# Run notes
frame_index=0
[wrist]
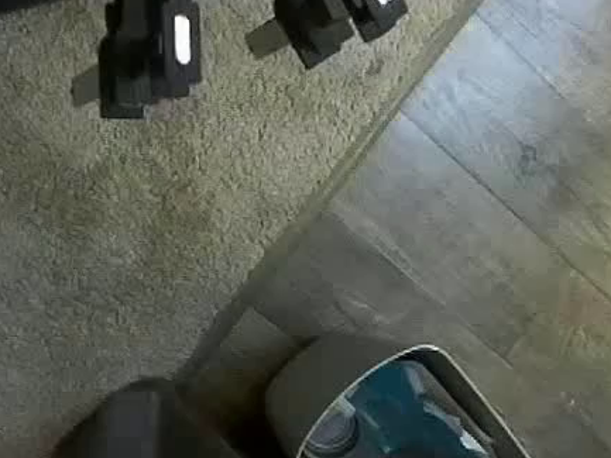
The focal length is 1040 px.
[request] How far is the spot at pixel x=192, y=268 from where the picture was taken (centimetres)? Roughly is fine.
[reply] 124 cm.
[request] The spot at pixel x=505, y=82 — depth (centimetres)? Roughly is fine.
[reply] 134 cm.
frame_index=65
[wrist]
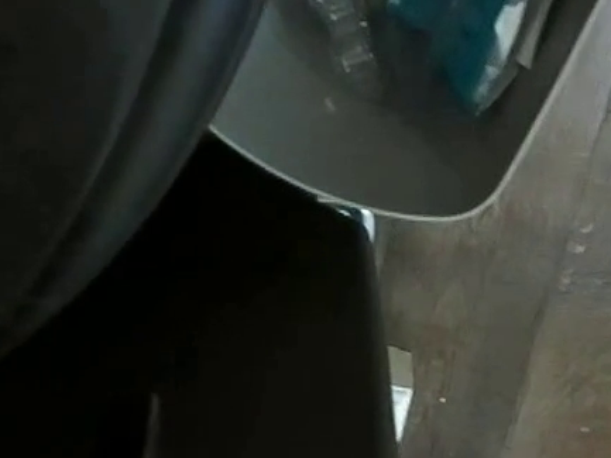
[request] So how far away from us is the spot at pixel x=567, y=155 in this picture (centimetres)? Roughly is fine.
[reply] 91 cm.
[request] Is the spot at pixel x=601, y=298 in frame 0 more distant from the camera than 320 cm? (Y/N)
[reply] N.
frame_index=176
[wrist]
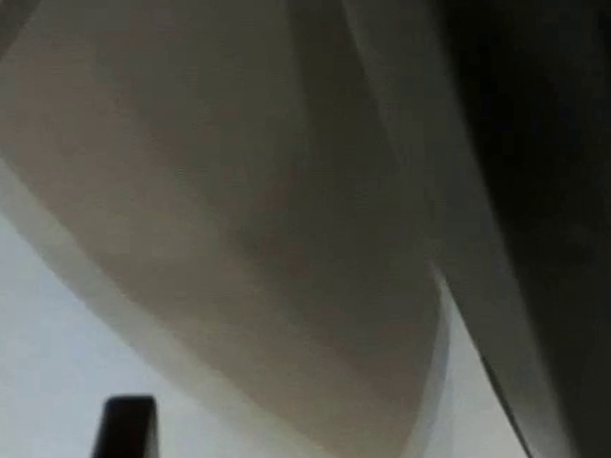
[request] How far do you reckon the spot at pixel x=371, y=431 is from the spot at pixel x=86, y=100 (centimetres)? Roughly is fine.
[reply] 19 cm.
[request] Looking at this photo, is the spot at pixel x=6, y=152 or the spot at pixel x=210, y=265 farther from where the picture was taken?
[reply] The spot at pixel x=210, y=265.
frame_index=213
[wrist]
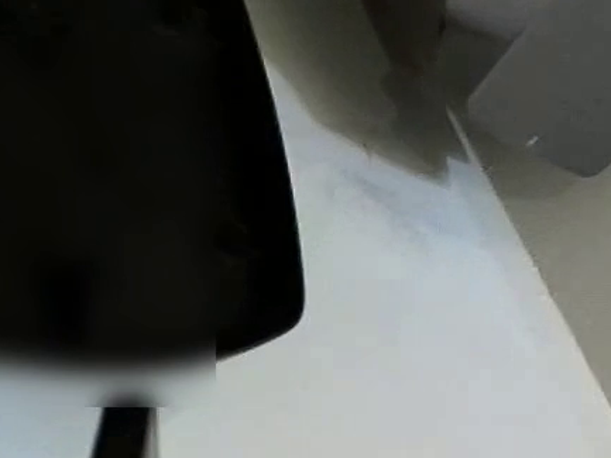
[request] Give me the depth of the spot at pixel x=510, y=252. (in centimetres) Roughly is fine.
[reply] 71 cm.
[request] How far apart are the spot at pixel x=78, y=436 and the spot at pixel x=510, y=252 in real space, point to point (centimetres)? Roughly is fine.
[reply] 43 cm.
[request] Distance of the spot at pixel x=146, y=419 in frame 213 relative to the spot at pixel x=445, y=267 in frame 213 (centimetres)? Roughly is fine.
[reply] 49 cm.
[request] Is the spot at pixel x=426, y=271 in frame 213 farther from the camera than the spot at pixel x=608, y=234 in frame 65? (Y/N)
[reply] N.
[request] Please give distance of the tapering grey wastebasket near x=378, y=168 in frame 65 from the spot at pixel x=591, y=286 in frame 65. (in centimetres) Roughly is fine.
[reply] 36 cm.
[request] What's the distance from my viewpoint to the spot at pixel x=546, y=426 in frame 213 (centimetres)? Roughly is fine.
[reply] 58 cm.
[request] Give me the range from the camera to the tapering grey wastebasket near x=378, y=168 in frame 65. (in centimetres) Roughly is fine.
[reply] 68 cm.
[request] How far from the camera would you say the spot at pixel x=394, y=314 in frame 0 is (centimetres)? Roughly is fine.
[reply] 132 cm.
